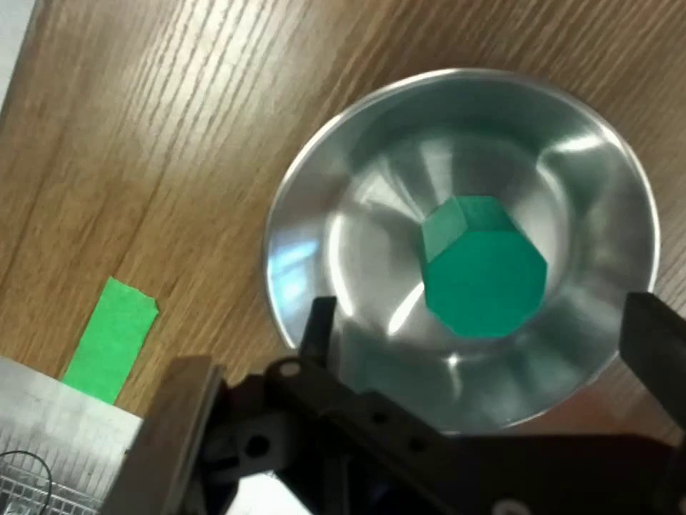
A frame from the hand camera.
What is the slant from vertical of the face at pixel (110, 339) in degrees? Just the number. 89
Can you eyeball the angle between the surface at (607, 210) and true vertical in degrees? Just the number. 44
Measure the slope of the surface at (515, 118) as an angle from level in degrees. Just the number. 55
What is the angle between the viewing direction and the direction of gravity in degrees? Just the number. 23
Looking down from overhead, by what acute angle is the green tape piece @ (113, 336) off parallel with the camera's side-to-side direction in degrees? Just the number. 61
